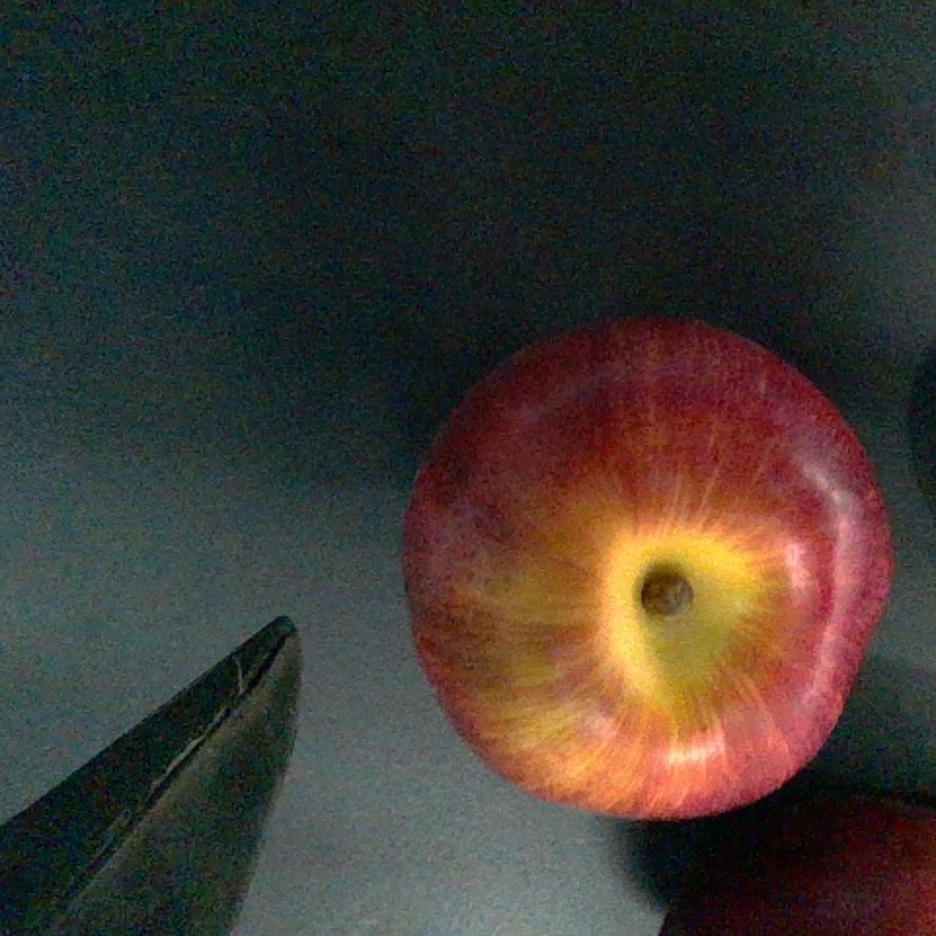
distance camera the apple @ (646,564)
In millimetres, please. It's about 100 millimetres away.
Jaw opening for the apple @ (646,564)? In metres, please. 0.068 metres, roughly.
